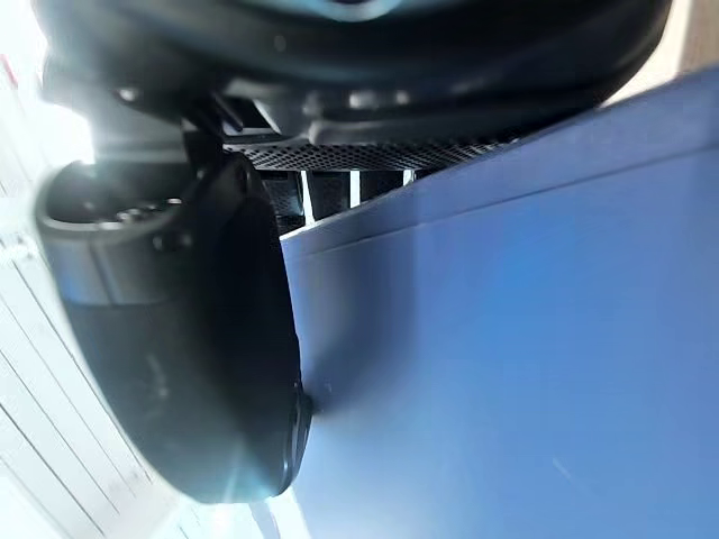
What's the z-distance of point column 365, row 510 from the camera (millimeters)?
Close to 107 mm.

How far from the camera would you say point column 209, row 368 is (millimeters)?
Approximately 53 mm.

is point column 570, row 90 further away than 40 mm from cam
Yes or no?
yes

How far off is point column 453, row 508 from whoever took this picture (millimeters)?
Depth: 73 mm.

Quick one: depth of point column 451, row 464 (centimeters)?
Close to 6.8 cm.

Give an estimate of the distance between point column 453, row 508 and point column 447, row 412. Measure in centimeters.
Straight line: 2.6 cm.

